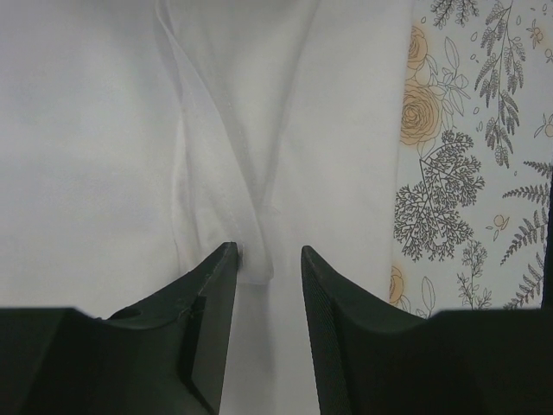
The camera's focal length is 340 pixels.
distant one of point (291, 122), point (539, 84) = point (539, 84)
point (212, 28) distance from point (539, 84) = 22 cm
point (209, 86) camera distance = 17 cm
